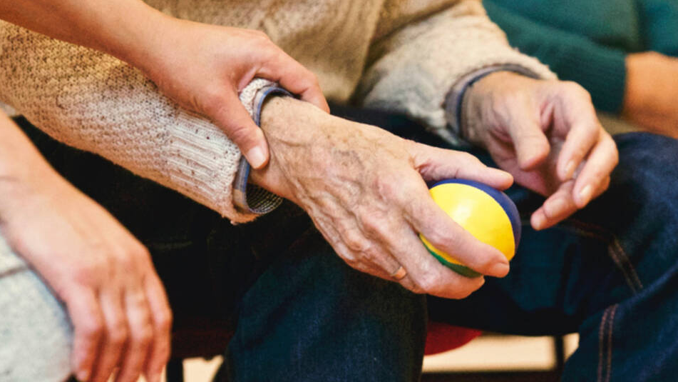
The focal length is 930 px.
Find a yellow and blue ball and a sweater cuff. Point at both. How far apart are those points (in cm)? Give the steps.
Yellow and blue ball: pixel (477, 218), depth ≈ 56.4 cm
Sweater cuff: pixel (242, 181), depth ≈ 61.3 cm
Difference across the image ≈ 14.8 cm
Depth difference = 61.3 − 56.4 = 4.9 cm
Straight-line distance = √(difference across the image² + depth difference²) = √(14.8² + 4.9²) = 15.6 cm
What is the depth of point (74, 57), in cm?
63.4
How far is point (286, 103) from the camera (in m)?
0.615
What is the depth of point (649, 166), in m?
0.710
